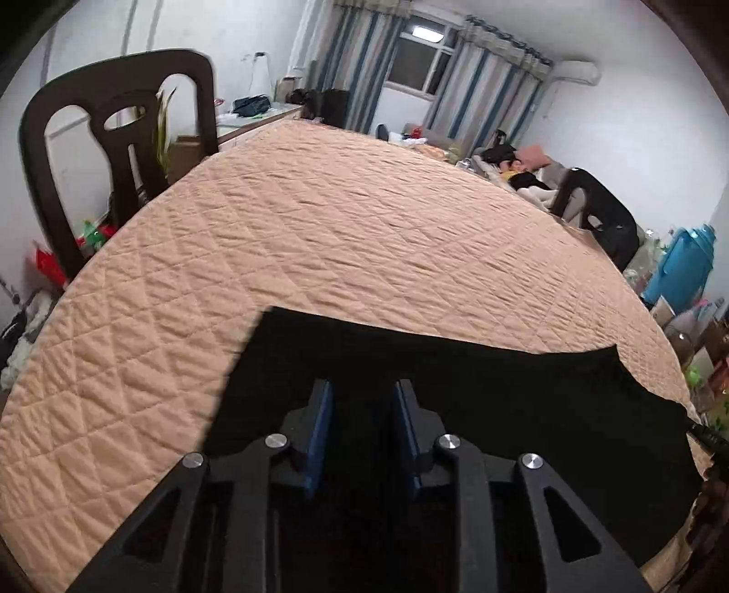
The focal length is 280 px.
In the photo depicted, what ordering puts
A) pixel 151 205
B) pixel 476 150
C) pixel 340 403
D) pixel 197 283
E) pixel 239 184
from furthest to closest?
pixel 476 150 → pixel 239 184 → pixel 151 205 → pixel 197 283 → pixel 340 403

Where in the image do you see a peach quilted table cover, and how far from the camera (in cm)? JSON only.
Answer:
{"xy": [342, 237], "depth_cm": 22.8}

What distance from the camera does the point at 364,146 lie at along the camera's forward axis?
0.457m

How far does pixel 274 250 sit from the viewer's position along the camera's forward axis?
7.71 inches

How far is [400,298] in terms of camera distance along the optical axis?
0.198 m

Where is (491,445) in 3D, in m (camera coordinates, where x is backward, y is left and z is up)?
(-0.132, -0.074, -0.073)

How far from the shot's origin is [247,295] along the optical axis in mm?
163

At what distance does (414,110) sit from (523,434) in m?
4.399

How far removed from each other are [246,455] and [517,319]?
23.4 cm

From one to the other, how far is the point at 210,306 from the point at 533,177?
3.140m

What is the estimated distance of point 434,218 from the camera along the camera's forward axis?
1.005ft

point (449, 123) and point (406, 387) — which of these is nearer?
point (406, 387)

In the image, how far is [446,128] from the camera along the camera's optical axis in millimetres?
3355

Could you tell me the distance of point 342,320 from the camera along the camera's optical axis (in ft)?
0.555

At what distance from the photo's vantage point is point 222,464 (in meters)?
0.067

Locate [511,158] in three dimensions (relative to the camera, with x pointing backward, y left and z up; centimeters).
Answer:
(-263.9, -181.5, 185.7)

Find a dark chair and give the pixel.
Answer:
[123, 119]

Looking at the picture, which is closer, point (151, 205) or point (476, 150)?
point (151, 205)

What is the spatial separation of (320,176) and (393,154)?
9.36 inches
